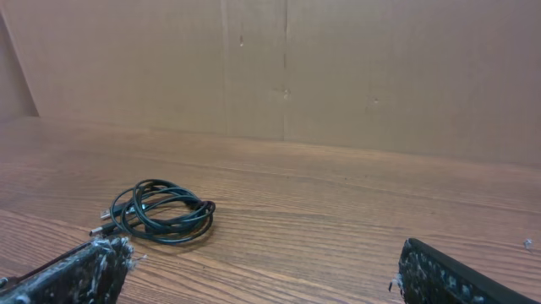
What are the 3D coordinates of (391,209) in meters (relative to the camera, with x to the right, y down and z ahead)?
(0.185, 0.088, 0.410)

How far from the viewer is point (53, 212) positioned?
1.383ft

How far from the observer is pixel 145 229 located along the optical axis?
0.361m

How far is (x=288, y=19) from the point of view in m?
0.550

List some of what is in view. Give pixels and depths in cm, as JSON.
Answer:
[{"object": "brown cardboard wall", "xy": [287, 68], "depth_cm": 58.7}]

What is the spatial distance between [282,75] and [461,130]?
1.231 feet

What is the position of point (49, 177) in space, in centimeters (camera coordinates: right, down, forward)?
(-42.1, 5.2, 52.2)

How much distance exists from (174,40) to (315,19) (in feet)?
1.078

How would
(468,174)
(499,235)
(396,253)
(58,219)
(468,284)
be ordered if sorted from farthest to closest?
1. (468,174)
2. (58,219)
3. (499,235)
4. (396,253)
5. (468,284)

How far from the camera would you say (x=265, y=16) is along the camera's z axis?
0.560 meters

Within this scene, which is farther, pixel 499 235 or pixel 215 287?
pixel 499 235

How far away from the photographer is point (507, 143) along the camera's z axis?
520 millimetres

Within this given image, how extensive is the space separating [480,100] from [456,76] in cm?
6.6

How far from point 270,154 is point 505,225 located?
1.310 ft

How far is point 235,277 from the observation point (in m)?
0.306

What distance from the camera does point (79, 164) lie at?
57.3 cm

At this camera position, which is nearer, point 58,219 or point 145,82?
point 58,219

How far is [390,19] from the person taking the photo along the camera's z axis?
0.499 m
